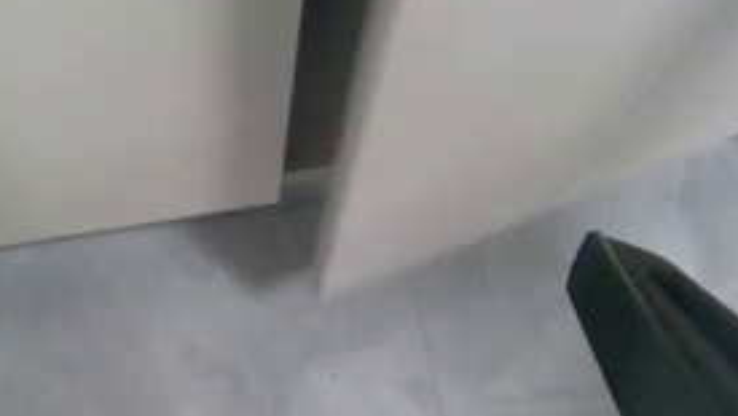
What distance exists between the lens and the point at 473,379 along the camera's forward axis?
0.800 m

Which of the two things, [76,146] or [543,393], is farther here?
[543,393]

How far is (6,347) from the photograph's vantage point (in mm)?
716

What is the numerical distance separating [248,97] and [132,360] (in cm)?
28.6

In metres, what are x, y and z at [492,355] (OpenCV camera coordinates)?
(0.105, 0.132, 0.814)

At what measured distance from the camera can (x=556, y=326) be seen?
0.845 meters

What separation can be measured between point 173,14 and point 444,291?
0.428m

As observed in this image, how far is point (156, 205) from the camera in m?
0.662

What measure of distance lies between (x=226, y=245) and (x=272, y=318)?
0.080 m

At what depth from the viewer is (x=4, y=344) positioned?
71.6 cm

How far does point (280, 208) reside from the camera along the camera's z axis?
829 mm

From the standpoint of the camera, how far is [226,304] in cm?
77.9

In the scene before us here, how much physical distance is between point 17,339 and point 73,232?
13.9 centimetres

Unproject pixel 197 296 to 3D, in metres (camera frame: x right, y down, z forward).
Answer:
(-0.154, 0.078, 0.776)

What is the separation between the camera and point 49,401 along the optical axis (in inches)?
27.77

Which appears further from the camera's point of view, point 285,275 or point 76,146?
point 285,275

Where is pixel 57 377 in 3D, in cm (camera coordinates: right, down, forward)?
(-26.5, 14.3, 71.5)

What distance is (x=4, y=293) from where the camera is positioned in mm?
735

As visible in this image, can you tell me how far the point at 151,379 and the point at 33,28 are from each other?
1.214 feet

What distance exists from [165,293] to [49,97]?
0.974ft
